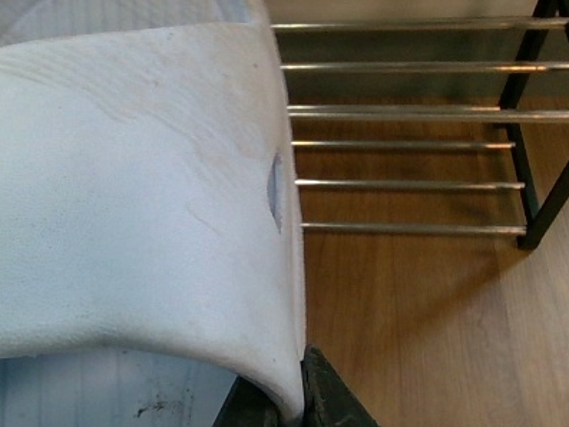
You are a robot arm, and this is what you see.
point (414,138) vs point (82,118) closest: Point (82,118).
range to point (225,56): 11.1 centimeters.
point (518,222) vs point (122,304) nearer: Point (122,304).
